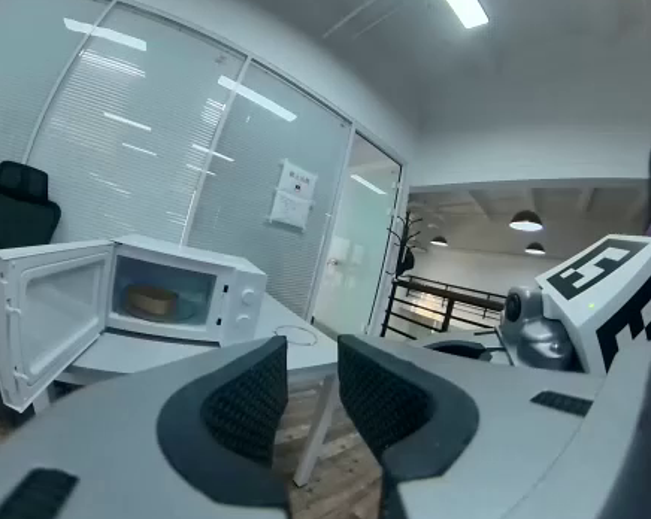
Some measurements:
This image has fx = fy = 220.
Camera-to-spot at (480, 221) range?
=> ~3.96 meters
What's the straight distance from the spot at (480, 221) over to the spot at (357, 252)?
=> ~3.27 meters
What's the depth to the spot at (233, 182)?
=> ~1.36 meters
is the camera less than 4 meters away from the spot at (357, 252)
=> yes
